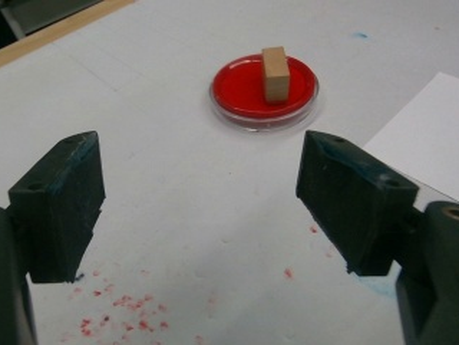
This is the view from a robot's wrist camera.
The block located at column 274, row 72: how long, in cm? No need to be exact. Digits only.
4
So how far away from us is the dish located at column 240, row 89 in this picture, in cm? No need to be exact. Digits only.
24
From this vantage point, how far off is the block located at column 274, row 72, in cm? No need to be exact. Digits only.
20
Would a ruler show the block located at column 274, row 72 as wider than 3 cm?
No
